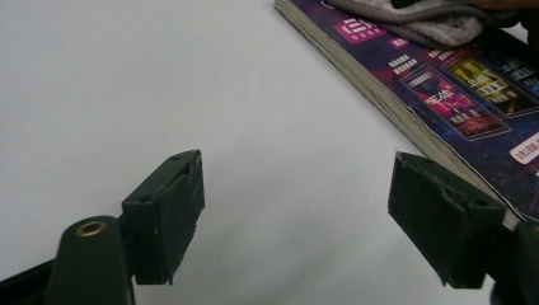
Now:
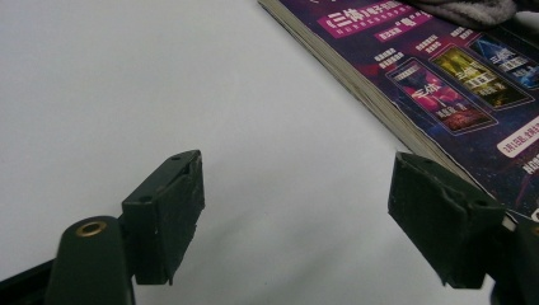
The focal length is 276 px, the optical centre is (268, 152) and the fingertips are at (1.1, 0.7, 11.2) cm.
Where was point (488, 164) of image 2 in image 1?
[502, 170]
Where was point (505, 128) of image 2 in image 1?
[517, 135]
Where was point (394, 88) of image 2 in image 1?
[409, 93]
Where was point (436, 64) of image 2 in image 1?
[449, 71]
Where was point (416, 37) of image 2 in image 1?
[428, 45]
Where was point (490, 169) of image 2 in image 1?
[503, 175]
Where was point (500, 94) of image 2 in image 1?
[512, 102]
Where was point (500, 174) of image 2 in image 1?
[513, 180]
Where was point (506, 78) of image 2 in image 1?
[517, 86]
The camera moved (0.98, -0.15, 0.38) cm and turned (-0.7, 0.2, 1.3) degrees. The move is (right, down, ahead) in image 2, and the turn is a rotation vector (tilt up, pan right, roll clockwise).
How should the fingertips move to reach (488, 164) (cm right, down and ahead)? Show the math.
Match in image 1: (502, 170)
Lens distortion: small
Without the rotation = (502, 170) rotated by (0.7, -0.2, -1.3) degrees = (501, 161)
Parallax in x = 501 - 488 = 13 px
Pixels from centre = 501 - 268 = 233 px
Depth = (focal length * move right - pixels from centre * move ahead) / parallax = (276 * 0.98 - 233 * 0.38) / 13 = (270.48 - 88.54) / 13 = 181.94 / 13 = 14.0 cm
Right of the camera = (x - centre x) * depth / focal length = (488 - 268) * 14.0 / 276 = 11.2 cm
Down from the camera = (y - centre y) * depth / focal length = (164 - 152) * 14.0 / 276 = 0.6 cm
From the fingertips = (right, down, depth) - fingertips = (11.2, 0.6, 14.0) - (1.1, 0.7, 11.2) = (10.1, -0.1, 2.8) cm
Between the fingers? no
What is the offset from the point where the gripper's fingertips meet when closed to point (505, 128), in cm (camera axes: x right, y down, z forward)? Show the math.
Match in image 1: (517, 135)
Lens distortion: small, but the point shifts too little to triangulate reliably
Depth by eye ~ 16.3 cm
Right of the camera ~ 14.2 cm
Down from the camera ~ -1.4 cm
From the fingertips = (right, down, depth) - fingertips = (14.2, -1.4, 16.3) - (1.1, 0.7, 11.2) = (13.1, -2.1, 5.1) cm
Between the fingers? no
